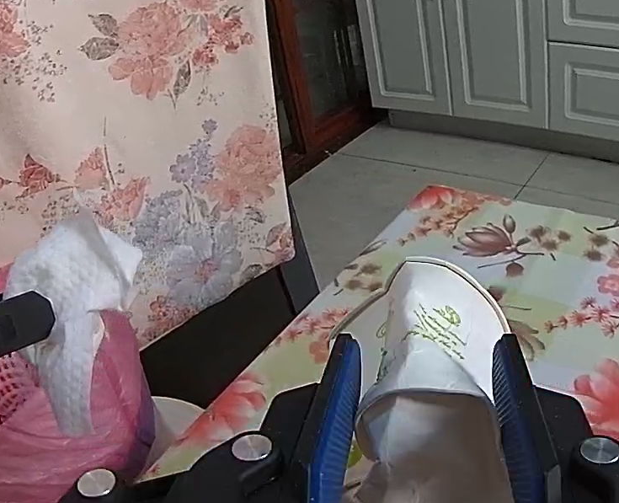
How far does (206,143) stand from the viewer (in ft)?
2.186

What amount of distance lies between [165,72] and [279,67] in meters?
1.418

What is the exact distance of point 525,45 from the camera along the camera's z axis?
148.7 cm

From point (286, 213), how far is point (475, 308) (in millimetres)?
662

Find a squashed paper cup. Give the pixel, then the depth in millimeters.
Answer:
(435, 385), 104 millimeters

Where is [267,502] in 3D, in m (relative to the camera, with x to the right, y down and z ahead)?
(-0.008, 0.039, 0.074)

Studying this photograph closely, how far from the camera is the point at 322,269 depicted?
58.55 inches

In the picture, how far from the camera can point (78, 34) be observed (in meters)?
0.496

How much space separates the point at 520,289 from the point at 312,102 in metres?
1.850

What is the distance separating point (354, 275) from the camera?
436mm

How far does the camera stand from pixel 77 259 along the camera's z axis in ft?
0.630

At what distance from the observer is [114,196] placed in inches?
22.74

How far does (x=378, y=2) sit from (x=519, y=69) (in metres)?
0.596

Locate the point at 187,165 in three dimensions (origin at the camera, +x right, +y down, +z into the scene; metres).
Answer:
(-0.160, -0.107, 0.652)

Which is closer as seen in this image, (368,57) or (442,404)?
(442,404)

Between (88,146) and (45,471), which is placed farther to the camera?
(88,146)

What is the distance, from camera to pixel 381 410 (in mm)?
107

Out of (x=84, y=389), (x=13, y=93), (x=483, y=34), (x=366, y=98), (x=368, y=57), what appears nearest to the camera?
(x=84, y=389)
